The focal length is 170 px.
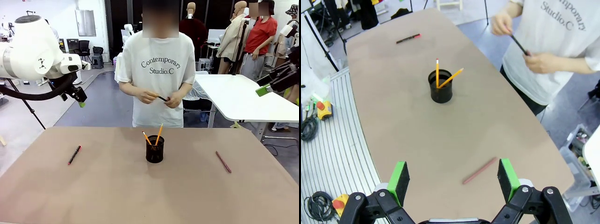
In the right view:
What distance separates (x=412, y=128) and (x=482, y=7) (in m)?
2.935

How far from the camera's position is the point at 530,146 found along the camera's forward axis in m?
0.552

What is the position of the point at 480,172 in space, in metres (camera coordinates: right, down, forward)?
(0.094, 0.176, 0.516)

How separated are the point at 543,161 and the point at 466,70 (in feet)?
1.542

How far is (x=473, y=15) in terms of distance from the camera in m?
2.459

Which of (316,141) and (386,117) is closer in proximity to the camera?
(386,117)

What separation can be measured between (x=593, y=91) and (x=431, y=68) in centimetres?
225.7

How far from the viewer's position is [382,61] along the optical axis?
727mm

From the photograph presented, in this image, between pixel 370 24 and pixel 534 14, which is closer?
pixel 534 14

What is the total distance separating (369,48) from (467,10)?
2.394m

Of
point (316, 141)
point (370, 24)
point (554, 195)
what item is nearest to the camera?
point (554, 195)

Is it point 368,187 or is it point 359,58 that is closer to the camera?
point 368,187

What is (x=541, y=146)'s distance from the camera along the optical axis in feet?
1.811

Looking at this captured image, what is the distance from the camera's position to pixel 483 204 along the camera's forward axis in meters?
0.474

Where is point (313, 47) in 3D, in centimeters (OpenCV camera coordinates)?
(-105.3, -53.4, 91.3)

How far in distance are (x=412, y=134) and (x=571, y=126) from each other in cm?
180.8

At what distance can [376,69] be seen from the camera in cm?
70.6

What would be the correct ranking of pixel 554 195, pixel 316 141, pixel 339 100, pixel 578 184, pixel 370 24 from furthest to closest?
pixel 370 24
pixel 578 184
pixel 339 100
pixel 316 141
pixel 554 195

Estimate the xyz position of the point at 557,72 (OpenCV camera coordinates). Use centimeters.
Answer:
(43.1, -17.8, 57.3)

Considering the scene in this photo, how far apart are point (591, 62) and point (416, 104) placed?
0.677m

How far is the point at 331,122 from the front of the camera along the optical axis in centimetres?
73.6

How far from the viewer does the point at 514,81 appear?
30.88 inches

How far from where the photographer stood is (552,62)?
0.469 meters
